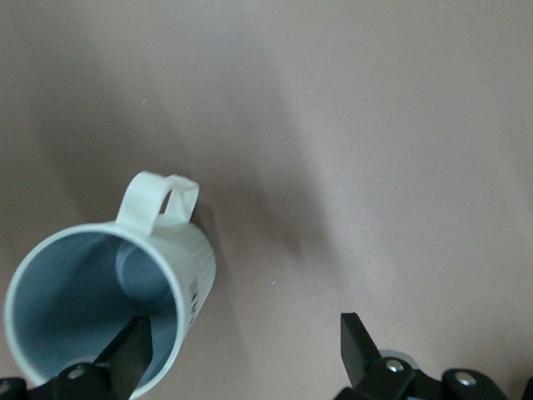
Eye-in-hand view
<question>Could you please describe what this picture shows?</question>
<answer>A white mug lies on its side on a plain greyish surface, with the black fingers of a gripper at the bottom edge.</answer>
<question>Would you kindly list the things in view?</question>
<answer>A white mug, black gripper fingers, a greyish surface</answer>
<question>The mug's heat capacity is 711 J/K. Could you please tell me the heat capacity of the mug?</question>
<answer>711 J/K</answer>
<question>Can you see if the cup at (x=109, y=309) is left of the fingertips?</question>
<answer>yes</answer>
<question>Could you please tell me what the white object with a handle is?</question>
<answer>A mug</answer>
